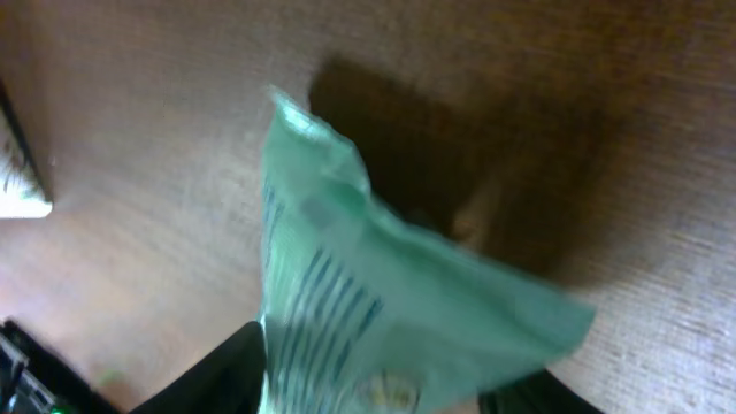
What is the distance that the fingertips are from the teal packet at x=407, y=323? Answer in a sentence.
The distance separating the teal packet at x=407, y=323 from the fingertips is 27 mm.
